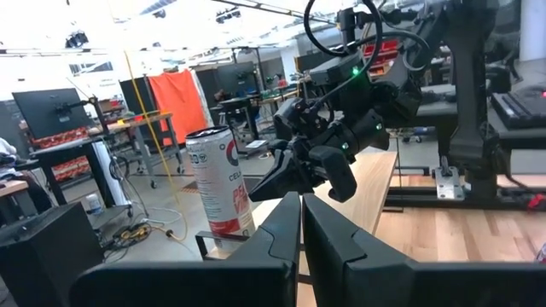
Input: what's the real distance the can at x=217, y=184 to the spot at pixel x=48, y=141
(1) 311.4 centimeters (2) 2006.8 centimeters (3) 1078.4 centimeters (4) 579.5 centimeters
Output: (1)
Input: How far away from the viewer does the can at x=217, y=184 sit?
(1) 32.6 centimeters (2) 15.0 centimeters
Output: (1)
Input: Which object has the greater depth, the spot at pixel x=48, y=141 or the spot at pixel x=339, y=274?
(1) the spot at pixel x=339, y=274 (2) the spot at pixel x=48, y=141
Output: (2)
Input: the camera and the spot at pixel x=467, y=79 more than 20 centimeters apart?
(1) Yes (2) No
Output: (1)
